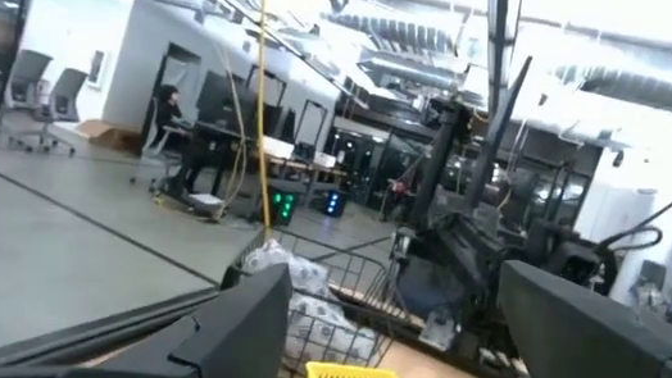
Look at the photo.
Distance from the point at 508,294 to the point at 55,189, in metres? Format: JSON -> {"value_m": 4.40}
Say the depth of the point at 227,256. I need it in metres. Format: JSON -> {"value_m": 3.43}
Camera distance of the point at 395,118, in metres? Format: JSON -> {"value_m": 5.21}
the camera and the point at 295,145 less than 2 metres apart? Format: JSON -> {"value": false}
